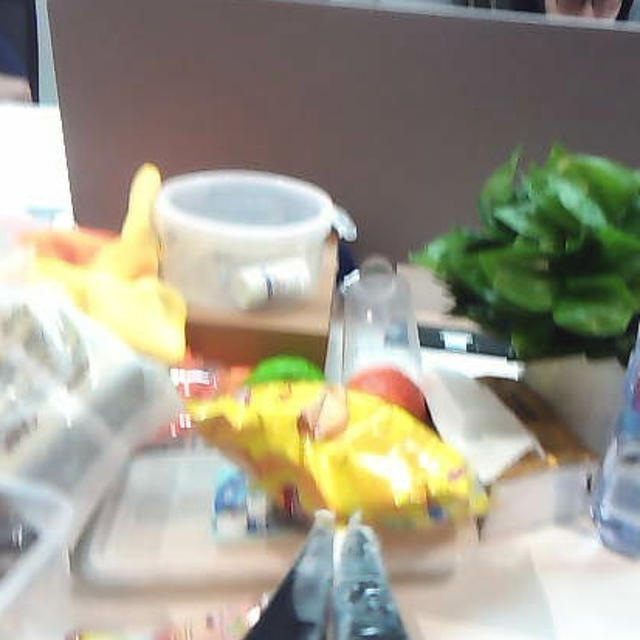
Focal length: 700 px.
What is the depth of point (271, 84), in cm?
78.1
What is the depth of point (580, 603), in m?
0.475
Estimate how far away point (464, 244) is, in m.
0.575
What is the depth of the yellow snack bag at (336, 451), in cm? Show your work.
Real size ≈ 16.4 cm
Endpoints: (201, 431), (470, 472)
Size in the image = √((470 - 201)² + (472 - 431)²) = 272 px
Distance = focal length · real size / size in the image = 700 · 16.4 / 272 = 42.2 cm
